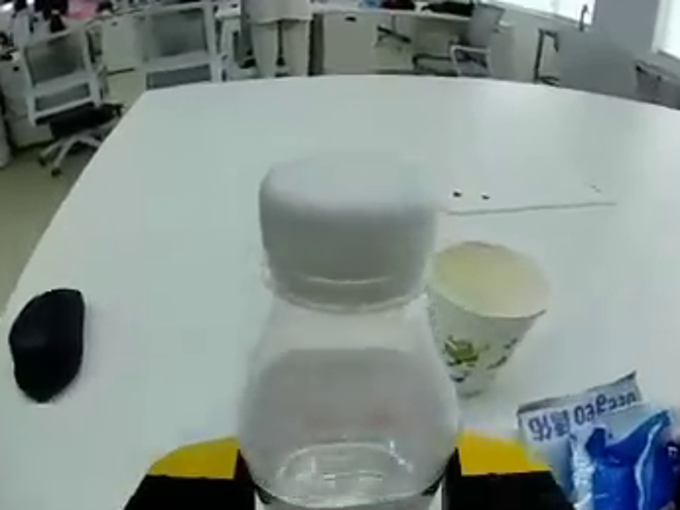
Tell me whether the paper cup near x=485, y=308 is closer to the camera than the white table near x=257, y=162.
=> Yes
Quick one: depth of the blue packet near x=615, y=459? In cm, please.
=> 18.0 cm
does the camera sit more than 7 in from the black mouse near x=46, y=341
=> Yes
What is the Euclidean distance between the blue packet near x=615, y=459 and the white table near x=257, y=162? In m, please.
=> 0.485 m
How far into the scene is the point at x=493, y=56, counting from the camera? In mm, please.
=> 2733 mm
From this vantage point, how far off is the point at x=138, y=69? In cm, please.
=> 198.5 cm
